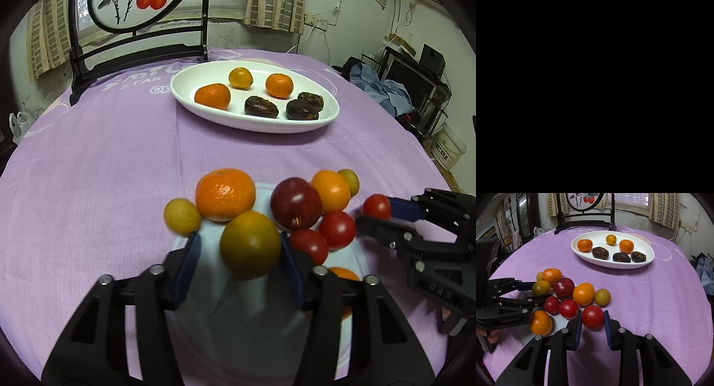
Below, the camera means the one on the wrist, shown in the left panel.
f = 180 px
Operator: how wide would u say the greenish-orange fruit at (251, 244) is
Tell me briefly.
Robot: Around 1.4 inches, I'd say.
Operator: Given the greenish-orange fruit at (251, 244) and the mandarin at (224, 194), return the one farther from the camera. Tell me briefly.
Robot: The mandarin, I'd say.
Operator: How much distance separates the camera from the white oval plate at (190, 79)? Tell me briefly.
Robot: It's about 10.0 inches away.
